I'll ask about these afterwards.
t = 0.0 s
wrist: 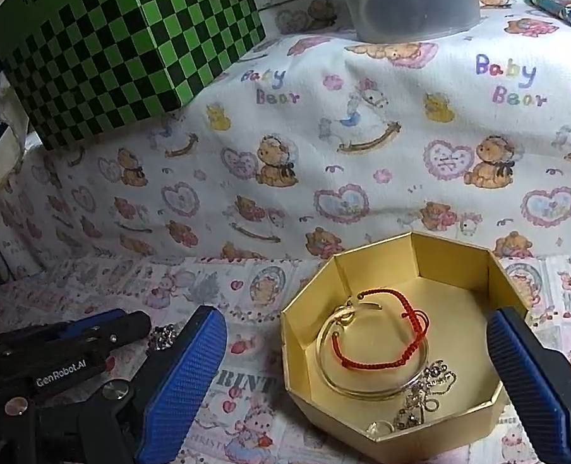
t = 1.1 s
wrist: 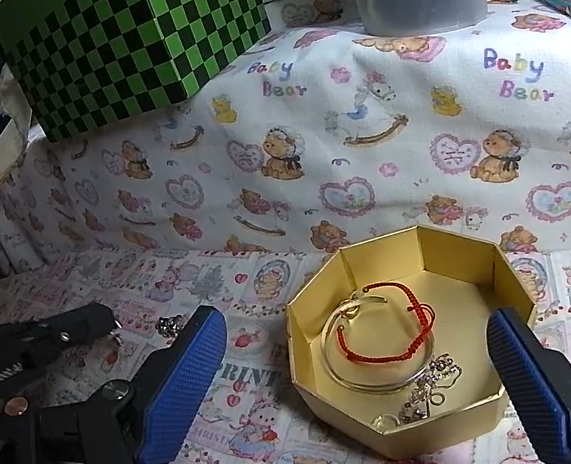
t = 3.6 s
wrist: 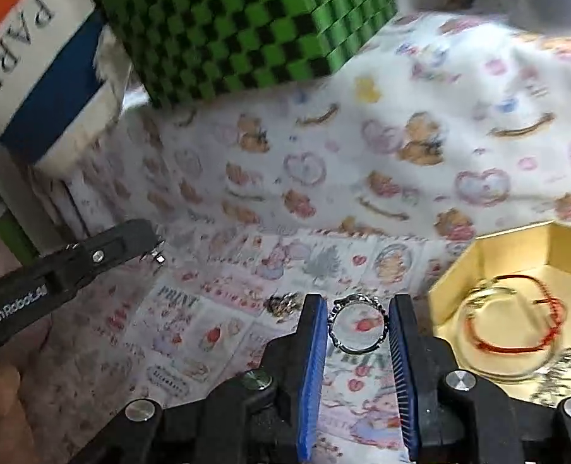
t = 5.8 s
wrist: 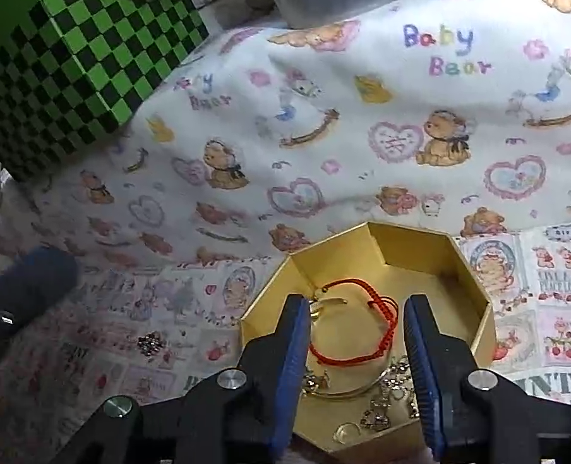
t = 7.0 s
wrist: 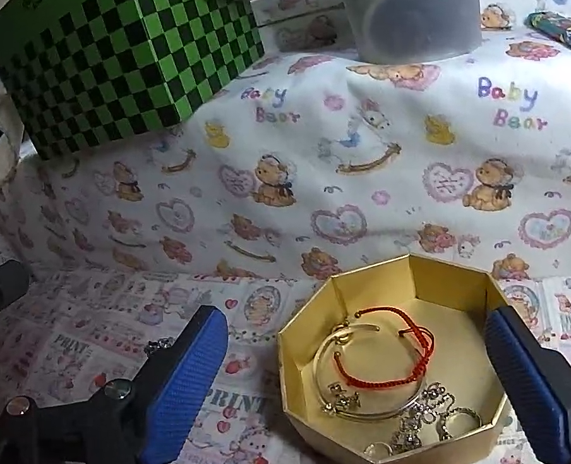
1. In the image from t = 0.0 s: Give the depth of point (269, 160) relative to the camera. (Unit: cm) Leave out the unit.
24.1
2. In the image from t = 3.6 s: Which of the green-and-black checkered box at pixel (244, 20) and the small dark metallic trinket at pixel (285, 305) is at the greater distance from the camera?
small dark metallic trinket
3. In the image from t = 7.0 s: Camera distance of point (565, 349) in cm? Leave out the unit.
16.4
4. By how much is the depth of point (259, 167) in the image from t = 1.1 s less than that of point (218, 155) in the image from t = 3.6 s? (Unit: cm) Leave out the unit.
7.8
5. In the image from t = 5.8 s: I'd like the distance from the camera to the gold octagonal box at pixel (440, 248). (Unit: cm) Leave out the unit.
19.3
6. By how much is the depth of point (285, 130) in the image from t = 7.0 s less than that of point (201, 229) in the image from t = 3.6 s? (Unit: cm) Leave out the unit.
18.7
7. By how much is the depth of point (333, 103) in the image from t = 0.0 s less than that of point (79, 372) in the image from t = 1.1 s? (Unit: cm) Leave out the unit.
6.4
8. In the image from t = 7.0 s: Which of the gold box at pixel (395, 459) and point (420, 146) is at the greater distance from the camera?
point (420, 146)
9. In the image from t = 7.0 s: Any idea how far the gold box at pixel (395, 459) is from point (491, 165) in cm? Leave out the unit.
15.4
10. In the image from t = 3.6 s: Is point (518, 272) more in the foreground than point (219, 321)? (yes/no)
Yes.
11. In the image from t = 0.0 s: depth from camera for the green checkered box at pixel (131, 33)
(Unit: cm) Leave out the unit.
18.6
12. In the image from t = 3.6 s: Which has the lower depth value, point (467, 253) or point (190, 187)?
point (467, 253)
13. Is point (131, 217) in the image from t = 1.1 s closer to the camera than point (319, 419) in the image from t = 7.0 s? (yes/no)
No.
